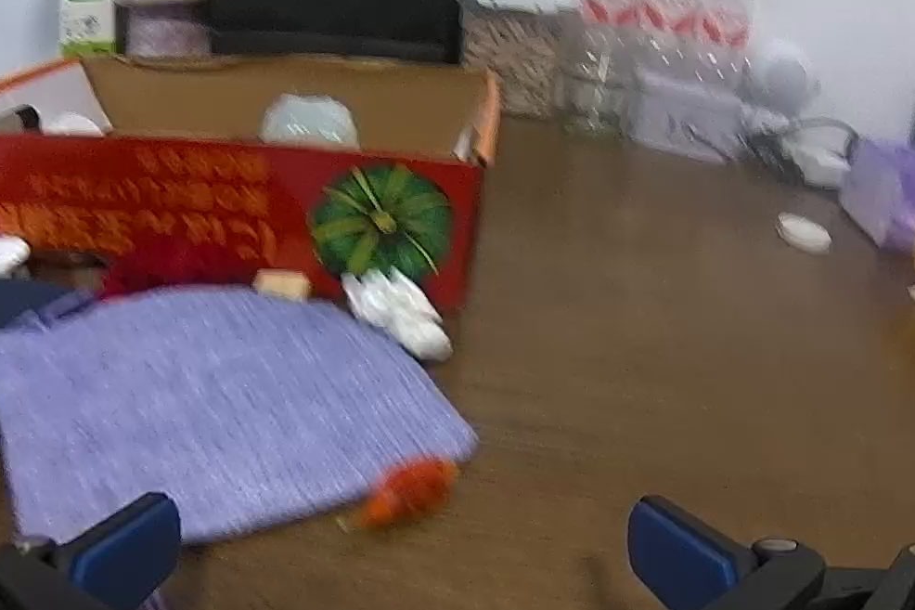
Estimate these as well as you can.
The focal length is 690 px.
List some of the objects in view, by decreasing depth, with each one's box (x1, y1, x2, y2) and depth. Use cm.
1. crumpled white tissue: [342, 268, 452, 361]; 26.6 cm
2. small orange object: [346, 457, 458, 528]; 20.4 cm

